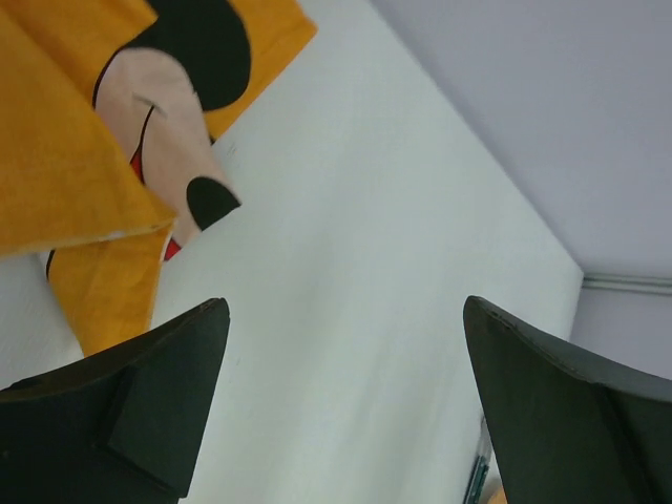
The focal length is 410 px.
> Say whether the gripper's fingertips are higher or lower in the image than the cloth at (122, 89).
lower
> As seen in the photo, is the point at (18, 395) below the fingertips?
yes
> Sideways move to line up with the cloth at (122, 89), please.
16.0 centimetres left
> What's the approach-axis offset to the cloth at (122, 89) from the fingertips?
19.3 centimetres
